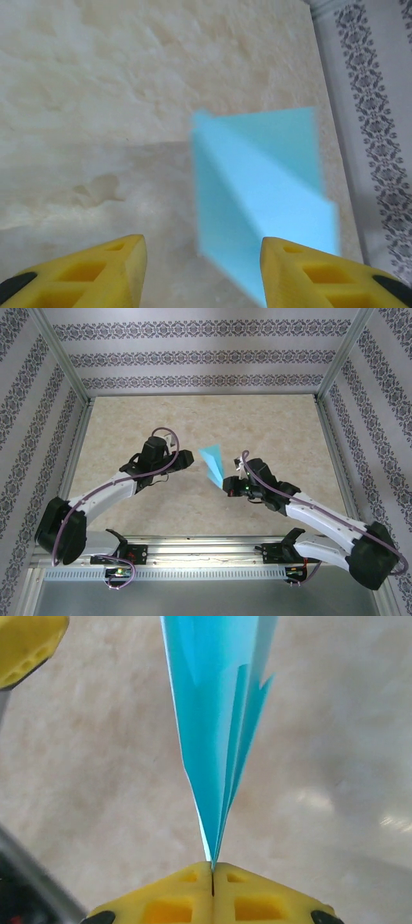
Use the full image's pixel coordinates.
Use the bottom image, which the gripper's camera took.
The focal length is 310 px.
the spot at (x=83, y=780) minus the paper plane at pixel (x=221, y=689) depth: 27.8 cm
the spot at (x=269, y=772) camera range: 22.8 cm
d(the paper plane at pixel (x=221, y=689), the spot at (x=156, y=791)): 21.0 cm
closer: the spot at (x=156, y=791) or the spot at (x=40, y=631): the spot at (x=40, y=631)
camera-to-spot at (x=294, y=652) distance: 23.1 cm
